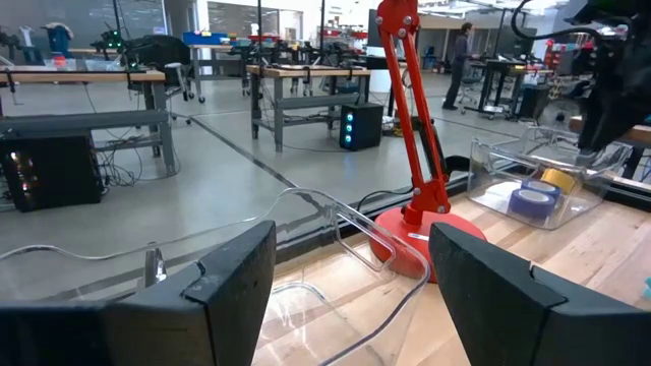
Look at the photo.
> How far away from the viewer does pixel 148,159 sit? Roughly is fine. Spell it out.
three hundred twenty-one centimetres
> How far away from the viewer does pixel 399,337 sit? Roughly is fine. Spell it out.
twenty-nine centimetres
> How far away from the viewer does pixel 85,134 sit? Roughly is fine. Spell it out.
two hundred twenty-one centimetres
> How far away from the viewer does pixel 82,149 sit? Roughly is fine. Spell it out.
two hundred twenty-three centimetres
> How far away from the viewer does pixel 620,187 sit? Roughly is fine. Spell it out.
sixty-five centimetres
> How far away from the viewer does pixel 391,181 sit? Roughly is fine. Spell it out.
two hundred ninety-three centimetres
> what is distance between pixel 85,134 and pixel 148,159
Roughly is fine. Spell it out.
one hundred one centimetres
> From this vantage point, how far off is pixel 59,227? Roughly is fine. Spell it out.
two hundred seven centimetres
